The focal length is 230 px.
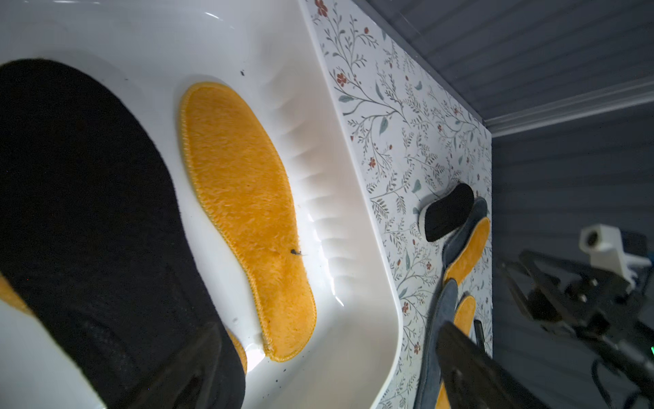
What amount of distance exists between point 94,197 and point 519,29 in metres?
0.577

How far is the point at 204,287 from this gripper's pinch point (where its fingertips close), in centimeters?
10.2

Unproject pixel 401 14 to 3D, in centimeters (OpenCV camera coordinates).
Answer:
(12.1, -28.8, 37.1)

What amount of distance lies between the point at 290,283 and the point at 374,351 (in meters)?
0.107

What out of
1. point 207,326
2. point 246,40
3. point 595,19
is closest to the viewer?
point 207,326

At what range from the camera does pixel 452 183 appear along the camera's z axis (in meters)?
0.481

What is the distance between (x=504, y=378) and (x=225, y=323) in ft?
0.607

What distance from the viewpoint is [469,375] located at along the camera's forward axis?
7.5 centimetres

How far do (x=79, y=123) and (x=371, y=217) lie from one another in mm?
195

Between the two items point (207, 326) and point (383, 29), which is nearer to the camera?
point (207, 326)

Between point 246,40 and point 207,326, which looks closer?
point 207,326

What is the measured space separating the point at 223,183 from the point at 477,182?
59.6cm

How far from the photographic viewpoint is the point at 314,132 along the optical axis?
20.1 cm

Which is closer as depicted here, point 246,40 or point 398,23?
point 246,40

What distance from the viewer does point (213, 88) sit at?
0.181 m

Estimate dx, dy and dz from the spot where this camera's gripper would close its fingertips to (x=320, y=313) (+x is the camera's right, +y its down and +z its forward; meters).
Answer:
(-0.007, 0.060, 0.152)

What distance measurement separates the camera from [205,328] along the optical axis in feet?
0.285

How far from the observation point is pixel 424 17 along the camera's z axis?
1.222 feet

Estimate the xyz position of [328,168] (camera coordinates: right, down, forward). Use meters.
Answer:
(0.002, -0.030, 0.207)

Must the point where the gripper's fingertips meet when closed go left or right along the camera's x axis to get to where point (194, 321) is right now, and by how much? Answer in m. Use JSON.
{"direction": "left", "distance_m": 0.089}

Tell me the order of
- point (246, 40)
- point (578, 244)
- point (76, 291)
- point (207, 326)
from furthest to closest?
point (578, 244) → point (246, 40) → point (76, 291) → point (207, 326)

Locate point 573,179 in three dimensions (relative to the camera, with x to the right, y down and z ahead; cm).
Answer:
(58.2, -5.5, 53.9)

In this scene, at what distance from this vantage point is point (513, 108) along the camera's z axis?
23.55 inches

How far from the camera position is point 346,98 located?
0.288 m

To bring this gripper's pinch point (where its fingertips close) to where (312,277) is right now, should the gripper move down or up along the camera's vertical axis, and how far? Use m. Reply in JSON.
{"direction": "down", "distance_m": 0.022}

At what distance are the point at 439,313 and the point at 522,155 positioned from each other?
1.639 ft

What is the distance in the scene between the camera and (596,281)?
24.4cm
